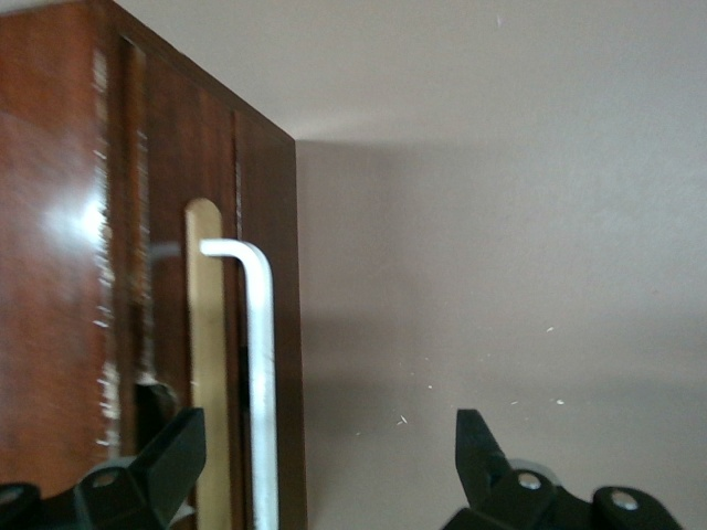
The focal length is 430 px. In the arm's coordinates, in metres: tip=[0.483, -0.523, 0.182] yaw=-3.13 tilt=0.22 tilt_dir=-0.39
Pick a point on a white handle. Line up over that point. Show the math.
White handle: pixel (259, 276)
Where the gripper would land: (391, 345)
Error right in the image ≈ -0.042 m
Error up in the image ≈ 0.059 m
Image right, in the arm's axes = (cos(yaw), sin(yaw)) = (cos(-3.13), sin(-3.13)) = (-1.000, -0.012)
Image up, in the arm's axes = (-sin(yaw), cos(yaw)) = (0.012, -1.000)
Move = error right × image right + error up × image up = -0.042 × (-1.000, -0.012) + 0.059 × (0.012, -1.000) = (0.043, -0.058) m
New position = tip + move = (0.483, -0.523) + (0.043, -0.058) = (0.526, -0.581) m
Length of the move = √(0.043² + (-0.058)²) = 0.072 m
Already lined up (within 0.02 m)? 0.072 ≥ 0.02, so no
